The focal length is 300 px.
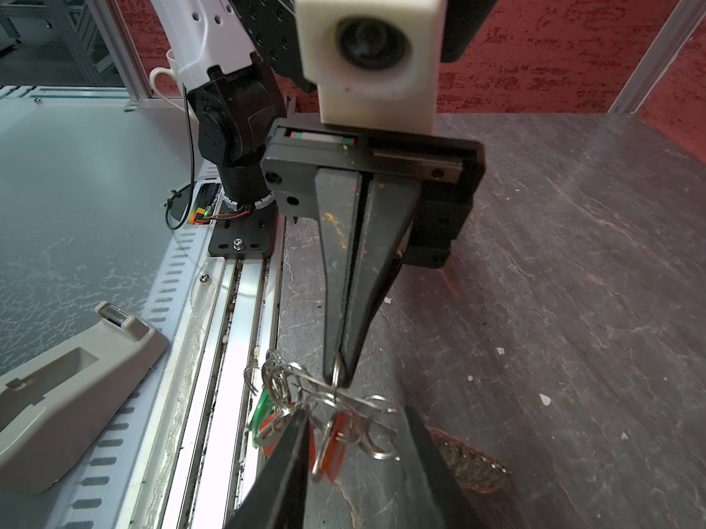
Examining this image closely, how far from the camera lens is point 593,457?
0.776 feet

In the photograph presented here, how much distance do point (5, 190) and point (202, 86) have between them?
13.77 inches

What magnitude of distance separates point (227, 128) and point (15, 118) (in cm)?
52.2

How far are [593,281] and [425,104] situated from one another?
34.3cm

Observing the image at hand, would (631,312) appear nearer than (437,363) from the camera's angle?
No

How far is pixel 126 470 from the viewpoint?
0.704ft

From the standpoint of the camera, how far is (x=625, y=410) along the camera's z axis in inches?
10.21

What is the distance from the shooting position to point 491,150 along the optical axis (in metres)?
0.510

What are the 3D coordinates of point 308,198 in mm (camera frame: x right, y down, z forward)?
(-23, -32, 154)

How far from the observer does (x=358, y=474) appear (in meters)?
0.222

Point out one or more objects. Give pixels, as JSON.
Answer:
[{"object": "key", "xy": [333, 442]}]

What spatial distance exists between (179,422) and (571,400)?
326mm

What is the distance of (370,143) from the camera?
0.443 ft

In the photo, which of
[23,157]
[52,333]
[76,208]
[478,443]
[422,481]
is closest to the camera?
[422,481]

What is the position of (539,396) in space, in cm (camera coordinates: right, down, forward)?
(16.1, 10.7, 26.3)

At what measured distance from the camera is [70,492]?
20.6 cm

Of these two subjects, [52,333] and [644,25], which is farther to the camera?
[644,25]

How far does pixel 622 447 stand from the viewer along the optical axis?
24.2cm
